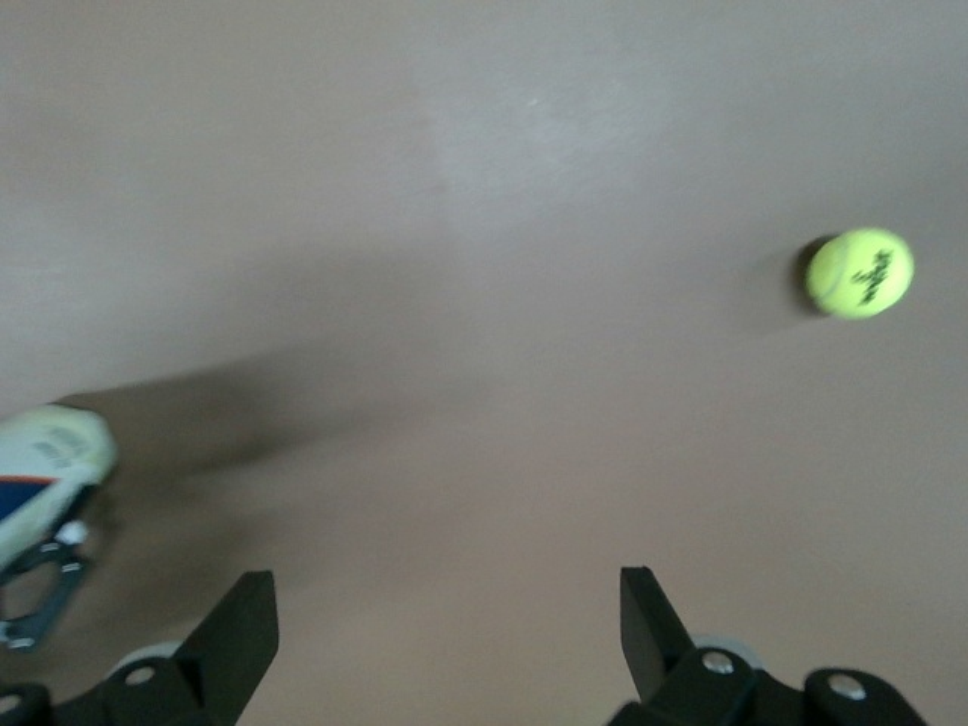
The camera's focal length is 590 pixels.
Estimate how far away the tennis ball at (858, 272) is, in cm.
45.3
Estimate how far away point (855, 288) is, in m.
0.44
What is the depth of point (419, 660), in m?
0.54
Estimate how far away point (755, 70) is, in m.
0.44
